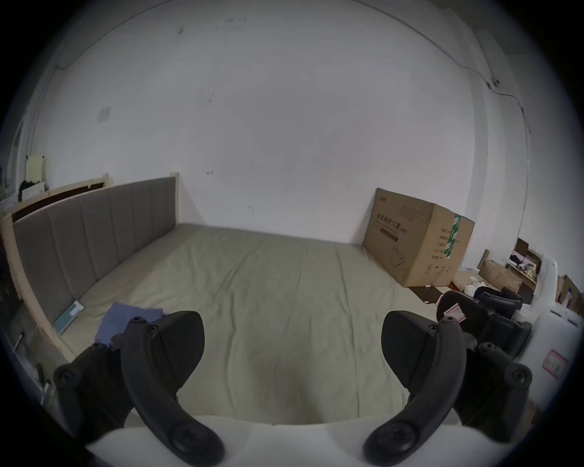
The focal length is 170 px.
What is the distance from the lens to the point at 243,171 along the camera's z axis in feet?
3.64

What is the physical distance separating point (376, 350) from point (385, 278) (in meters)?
0.54

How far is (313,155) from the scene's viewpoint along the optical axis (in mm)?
1112

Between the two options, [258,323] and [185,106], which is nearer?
[258,323]

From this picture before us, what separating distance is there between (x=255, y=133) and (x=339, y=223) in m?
0.90

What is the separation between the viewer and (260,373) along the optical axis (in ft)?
1.08

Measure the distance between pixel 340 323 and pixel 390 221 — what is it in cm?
81.6

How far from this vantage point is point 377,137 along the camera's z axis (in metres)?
1.08

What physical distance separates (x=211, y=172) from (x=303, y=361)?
47.41 inches

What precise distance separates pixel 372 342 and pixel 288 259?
0.59 meters

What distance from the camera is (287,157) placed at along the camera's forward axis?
43.48 inches

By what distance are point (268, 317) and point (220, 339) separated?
6.72 inches

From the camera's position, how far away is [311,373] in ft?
1.15

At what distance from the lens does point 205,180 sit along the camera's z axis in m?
1.10

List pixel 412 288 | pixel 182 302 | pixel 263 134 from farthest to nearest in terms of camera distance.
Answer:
pixel 263 134 → pixel 412 288 → pixel 182 302

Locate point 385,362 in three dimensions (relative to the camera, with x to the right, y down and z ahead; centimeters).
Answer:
(28.4, 39.2, 38.2)

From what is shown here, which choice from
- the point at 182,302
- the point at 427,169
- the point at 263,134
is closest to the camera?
the point at 182,302

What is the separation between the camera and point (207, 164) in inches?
41.77

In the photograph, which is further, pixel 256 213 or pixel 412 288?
pixel 256 213

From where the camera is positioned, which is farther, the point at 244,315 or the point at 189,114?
the point at 189,114

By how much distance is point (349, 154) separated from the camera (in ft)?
3.69

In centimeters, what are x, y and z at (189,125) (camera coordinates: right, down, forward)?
(-73.8, -78.3, 93.8)

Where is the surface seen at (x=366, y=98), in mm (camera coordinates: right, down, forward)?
(567, -1036, 965)
